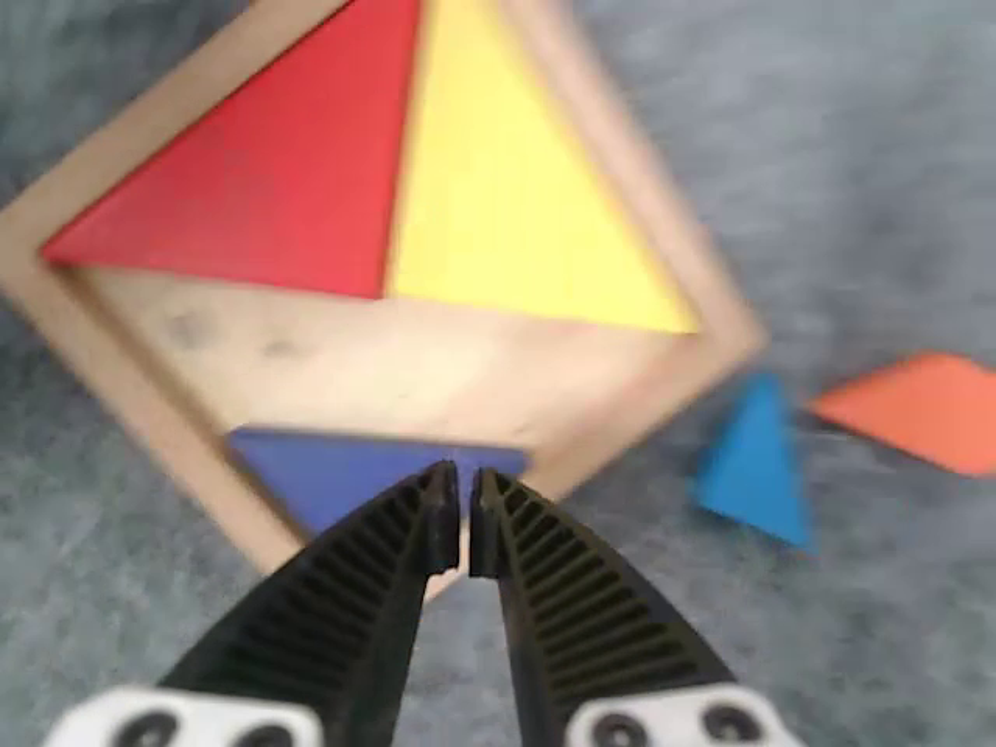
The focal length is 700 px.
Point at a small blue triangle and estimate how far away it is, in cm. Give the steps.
Position in the image: (760, 462)
Edge pixels: (695, 474), (795, 459)
Size in the image = sqrt((795 - 695)^2 + (474 - 459)^2) = 101 px
Physical size ≈ 2.4 cm
Distance = focal length * physical size / size in the image = 700 * 2.4 / 101 = 16.6 cm
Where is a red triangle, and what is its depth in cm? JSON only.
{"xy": [265, 179], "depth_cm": 14.4}
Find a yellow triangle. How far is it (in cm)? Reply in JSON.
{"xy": [514, 204], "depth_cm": 15.0}
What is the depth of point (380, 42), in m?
0.14
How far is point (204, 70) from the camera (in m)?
0.14
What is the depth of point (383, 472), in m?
0.16
